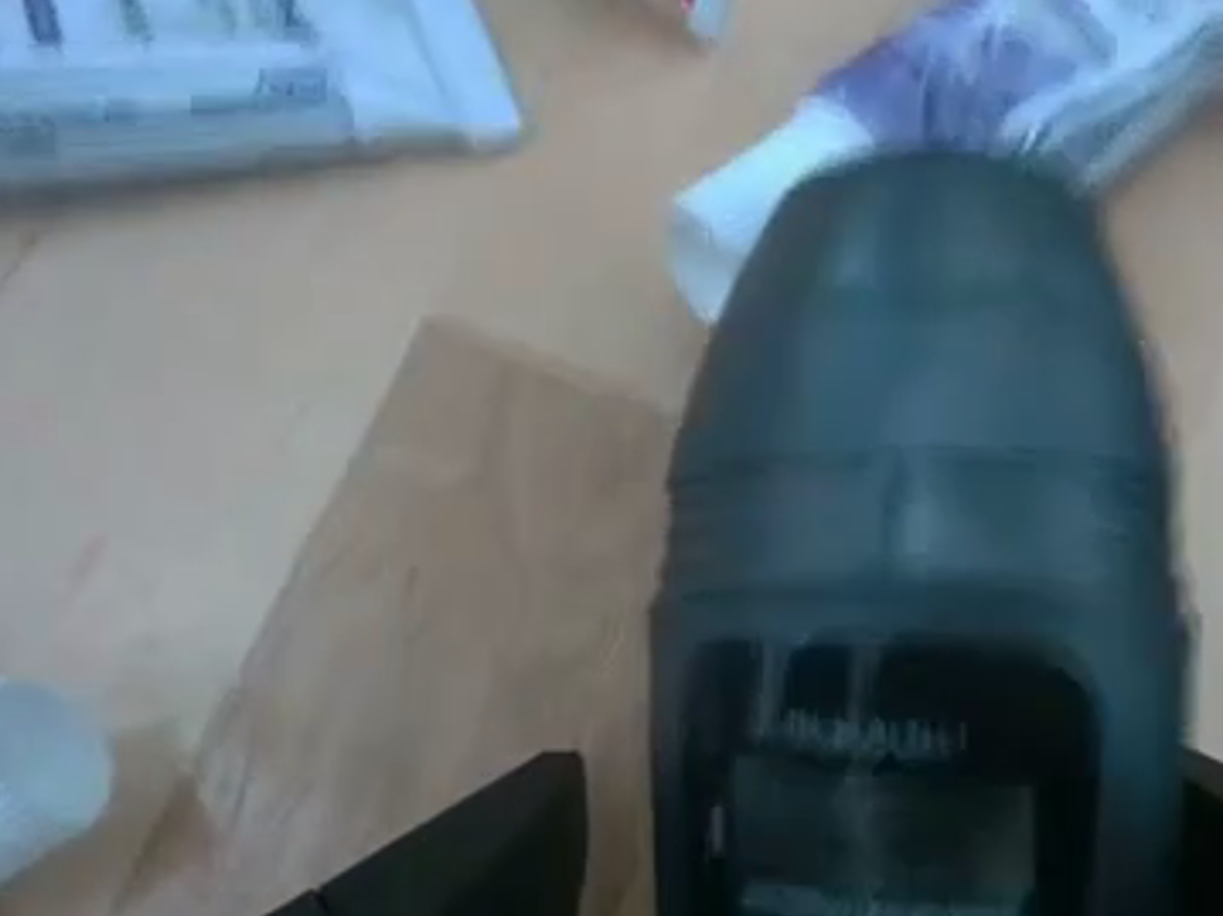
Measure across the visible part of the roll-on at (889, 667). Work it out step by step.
True size ≈ 4.2 cm
Edge pixels: (652, 667), (1187, 667)
Apparent size = 1187 − 652 = 535 px
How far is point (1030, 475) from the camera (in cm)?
8.2
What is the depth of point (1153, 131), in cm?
13.6
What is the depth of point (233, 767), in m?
0.112
